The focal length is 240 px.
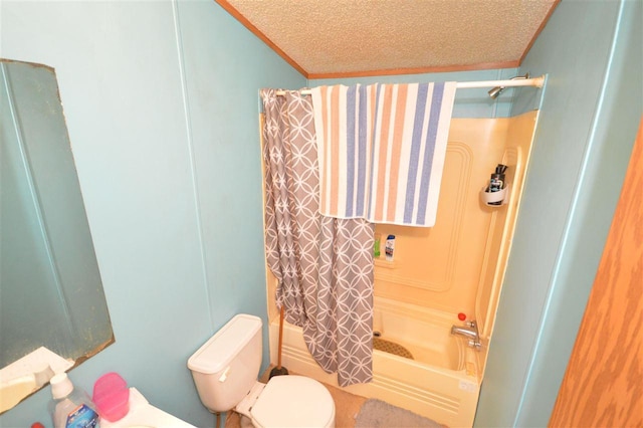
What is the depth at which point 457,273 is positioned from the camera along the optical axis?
1.95 metres

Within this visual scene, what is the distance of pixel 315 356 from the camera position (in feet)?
5.58

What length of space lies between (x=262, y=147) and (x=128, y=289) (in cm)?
101

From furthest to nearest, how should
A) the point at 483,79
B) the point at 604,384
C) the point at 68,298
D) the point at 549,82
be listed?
the point at 483,79, the point at 549,82, the point at 68,298, the point at 604,384

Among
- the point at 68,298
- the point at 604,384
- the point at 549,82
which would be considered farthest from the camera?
the point at 549,82

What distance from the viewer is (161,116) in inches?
36.1

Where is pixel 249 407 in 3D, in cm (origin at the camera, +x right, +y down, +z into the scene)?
(-39, 104, 130)

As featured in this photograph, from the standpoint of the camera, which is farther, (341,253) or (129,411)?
(341,253)

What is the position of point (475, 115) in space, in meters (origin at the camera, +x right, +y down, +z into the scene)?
(1.09, -0.70, 1.72)

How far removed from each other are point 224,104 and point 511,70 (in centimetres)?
181

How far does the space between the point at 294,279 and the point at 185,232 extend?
84cm

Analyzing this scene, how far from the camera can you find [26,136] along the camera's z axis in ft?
2.00

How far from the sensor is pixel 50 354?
696 millimetres

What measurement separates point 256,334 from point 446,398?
47.2 inches

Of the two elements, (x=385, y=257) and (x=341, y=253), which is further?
(x=385, y=257)

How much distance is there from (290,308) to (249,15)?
1.77 metres

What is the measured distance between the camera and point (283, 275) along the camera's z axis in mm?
1708

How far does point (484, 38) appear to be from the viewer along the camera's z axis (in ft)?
4.17

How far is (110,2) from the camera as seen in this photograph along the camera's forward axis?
74 centimetres

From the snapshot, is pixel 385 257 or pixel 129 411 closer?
pixel 129 411

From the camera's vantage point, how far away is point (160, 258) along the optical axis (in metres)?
0.96

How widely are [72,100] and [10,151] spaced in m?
0.20

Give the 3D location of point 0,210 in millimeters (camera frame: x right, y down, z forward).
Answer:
(-760, -8, 576)
